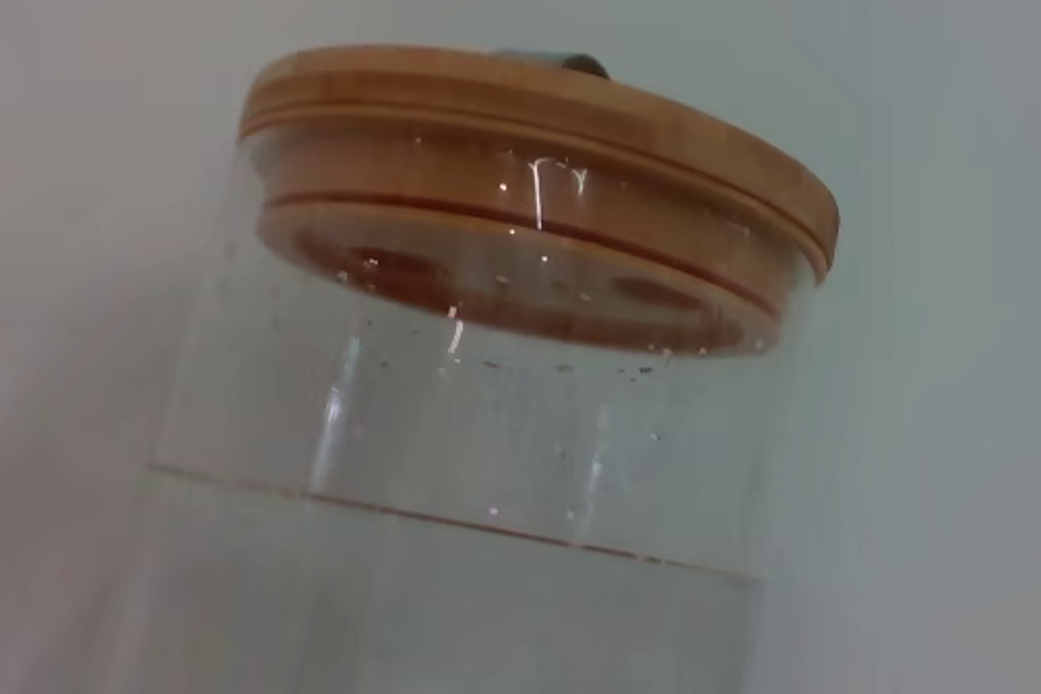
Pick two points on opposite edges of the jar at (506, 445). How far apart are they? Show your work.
Actual span ~ 18.2 cm
Edges: (177, 378), (758, 496)
Span in pixels = sqrt((758 - 177)**2 + (496 - 378)**2) = 593 px
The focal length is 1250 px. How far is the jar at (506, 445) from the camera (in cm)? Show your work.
Depth = focal length * actual span / span in pixels = 1250 * 18.2 / 593 = 38.4 cm
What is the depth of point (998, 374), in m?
0.427
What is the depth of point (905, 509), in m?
0.416
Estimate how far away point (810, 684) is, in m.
0.404
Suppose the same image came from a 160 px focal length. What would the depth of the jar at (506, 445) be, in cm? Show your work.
Depth = focal length * actual span / span in pixels = 160 * 18.2 / 593 = 4.9 cm
